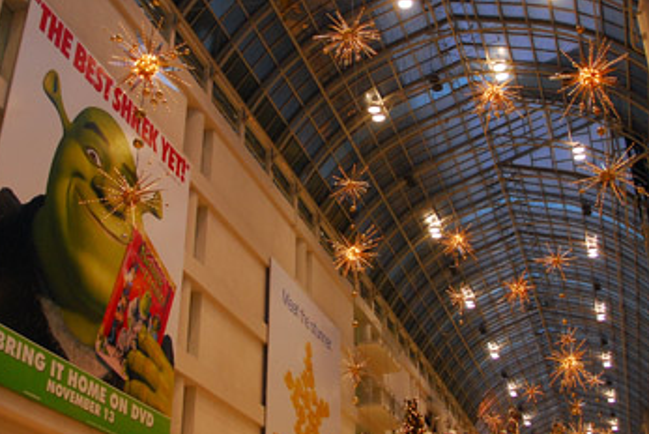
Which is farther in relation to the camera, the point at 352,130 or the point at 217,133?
the point at 352,130

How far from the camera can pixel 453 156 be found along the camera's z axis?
4211cm

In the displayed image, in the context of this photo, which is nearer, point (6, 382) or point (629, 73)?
point (6, 382)

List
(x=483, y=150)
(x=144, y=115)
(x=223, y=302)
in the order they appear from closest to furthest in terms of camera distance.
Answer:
(x=144, y=115) < (x=223, y=302) < (x=483, y=150)

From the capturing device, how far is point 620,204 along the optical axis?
44702 mm

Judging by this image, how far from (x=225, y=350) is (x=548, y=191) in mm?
25916

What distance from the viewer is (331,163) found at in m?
38.0

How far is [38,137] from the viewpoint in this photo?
17.6 m

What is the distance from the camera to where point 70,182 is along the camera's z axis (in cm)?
1840

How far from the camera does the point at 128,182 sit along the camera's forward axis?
67.9ft

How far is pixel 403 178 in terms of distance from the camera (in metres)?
41.8

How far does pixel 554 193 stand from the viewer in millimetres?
46120

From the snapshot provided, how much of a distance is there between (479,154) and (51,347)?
1177 inches

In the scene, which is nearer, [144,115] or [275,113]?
[144,115]

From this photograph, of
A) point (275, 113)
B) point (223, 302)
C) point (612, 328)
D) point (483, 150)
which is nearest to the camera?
point (223, 302)

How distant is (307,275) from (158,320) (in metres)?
14.6

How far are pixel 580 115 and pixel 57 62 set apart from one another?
88.5 ft

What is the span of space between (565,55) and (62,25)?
846 inches

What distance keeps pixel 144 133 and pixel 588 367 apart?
2481 inches

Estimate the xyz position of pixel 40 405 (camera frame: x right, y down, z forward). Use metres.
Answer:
(-5.65, 3.73, 16.47)

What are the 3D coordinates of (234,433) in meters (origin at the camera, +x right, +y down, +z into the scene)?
(-2.79, 6.69, 25.85)

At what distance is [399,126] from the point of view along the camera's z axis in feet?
127

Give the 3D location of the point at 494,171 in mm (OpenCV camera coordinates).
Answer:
(9210, -2496, 44722)
